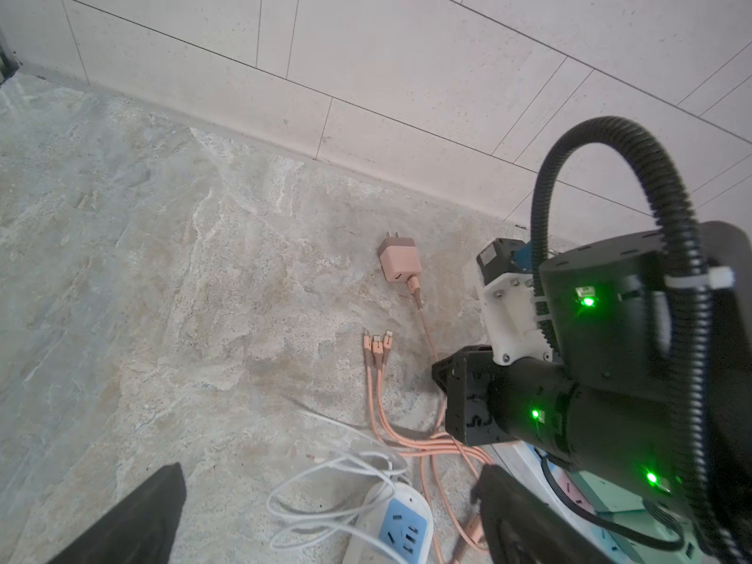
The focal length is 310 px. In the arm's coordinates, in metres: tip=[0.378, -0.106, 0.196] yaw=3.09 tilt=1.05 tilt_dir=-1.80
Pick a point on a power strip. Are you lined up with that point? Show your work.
Power strip: pixel (401, 521)
Spot straight below the gripper: (257, 499)
Offset right in the image ≈ 0.108 m
Offset up in the image ≈ -0.015 m
Image right, in the arm's axes = (cos(yaw), sin(yaw)) = (cos(3.09), sin(3.09)) = (-0.999, 0.052)
Image up, in the arm's axes = (-sin(yaw), cos(yaw)) = (-0.052, -0.999)
Move = offset right × image right + offset up × image up = 0.108 × (-0.999, 0.052) + (-0.015) × (-0.052, -0.999) = (-0.107, 0.021) m
Goal = tip + move = (0.378, -0.106) + (-0.107, 0.021) = (0.271, -0.085) m
Distance to move = √((-0.107)² + 0.021²) = 0.109 m
Lined up (within 0.02 m)? 0.109 ≥ 0.02, so no
